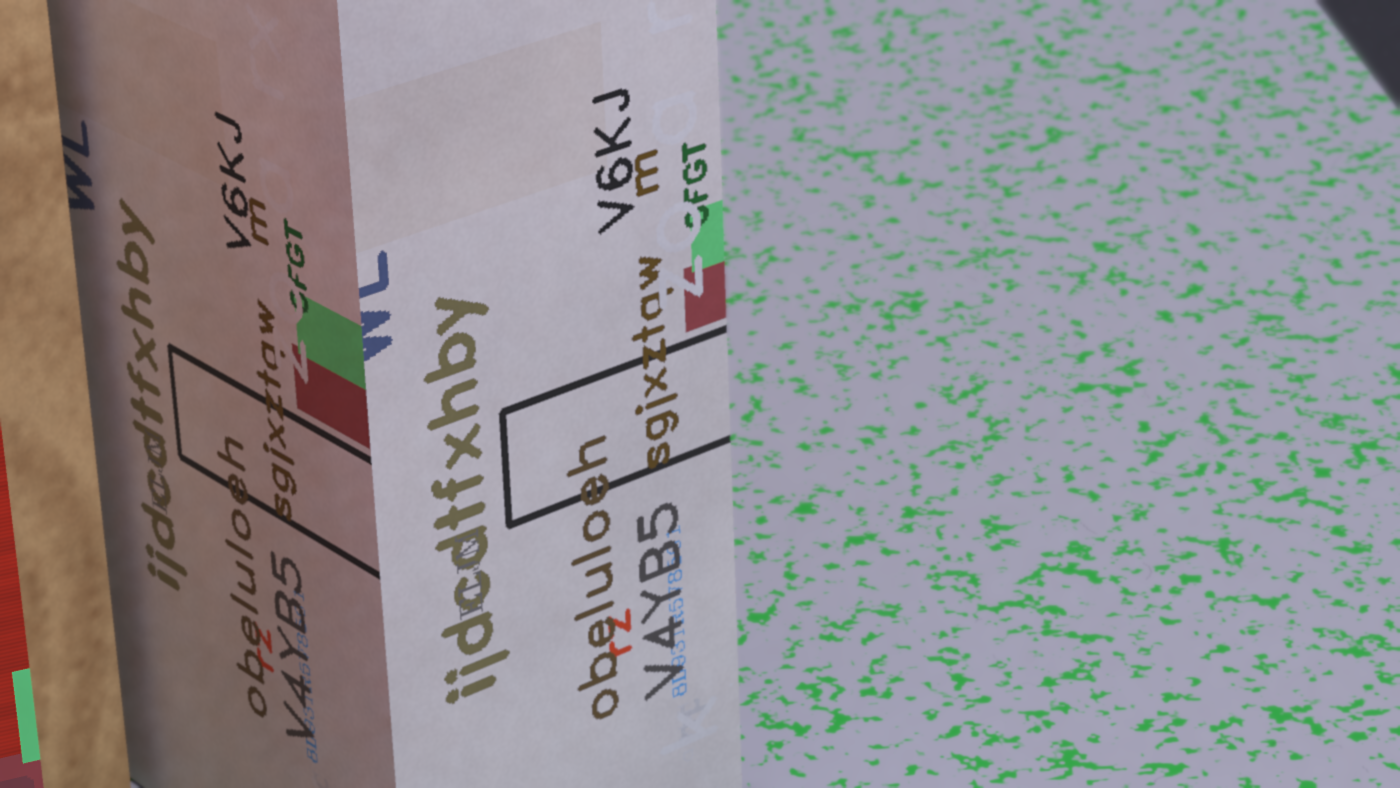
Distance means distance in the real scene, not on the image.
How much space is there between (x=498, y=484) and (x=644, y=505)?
0.03 m

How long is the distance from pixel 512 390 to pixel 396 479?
2.3 centimetres

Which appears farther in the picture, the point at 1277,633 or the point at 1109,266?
the point at 1109,266

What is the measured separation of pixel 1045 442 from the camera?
2.607 feet

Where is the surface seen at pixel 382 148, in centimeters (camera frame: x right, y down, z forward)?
(-4.5, -3.4, 57.8)

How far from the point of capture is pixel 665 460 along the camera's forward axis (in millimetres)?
633

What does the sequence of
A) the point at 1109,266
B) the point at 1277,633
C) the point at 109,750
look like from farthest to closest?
the point at 1109,266
the point at 1277,633
the point at 109,750

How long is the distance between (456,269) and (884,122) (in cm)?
36.3

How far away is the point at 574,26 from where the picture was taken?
594 millimetres

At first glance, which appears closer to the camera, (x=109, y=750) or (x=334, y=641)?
(x=334, y=641)

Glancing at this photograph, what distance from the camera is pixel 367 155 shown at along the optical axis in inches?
22.72

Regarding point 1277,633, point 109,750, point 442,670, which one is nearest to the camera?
point 442,670

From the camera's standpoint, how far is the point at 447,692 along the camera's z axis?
620 mm

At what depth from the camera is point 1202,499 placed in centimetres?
77.1

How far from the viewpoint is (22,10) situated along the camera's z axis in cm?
61.7

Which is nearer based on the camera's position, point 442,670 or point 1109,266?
point 442,670

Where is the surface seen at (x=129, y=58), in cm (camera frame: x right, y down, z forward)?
(-8.5, -5.0, 61.6)

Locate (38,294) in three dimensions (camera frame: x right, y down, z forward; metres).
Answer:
(-0.102, -0.015, 0.635)

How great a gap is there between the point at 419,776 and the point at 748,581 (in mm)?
138

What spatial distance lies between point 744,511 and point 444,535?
170 mm

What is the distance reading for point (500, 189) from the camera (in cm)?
59.5

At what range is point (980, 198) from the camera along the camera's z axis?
2.967 feet

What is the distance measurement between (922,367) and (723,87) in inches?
6.39
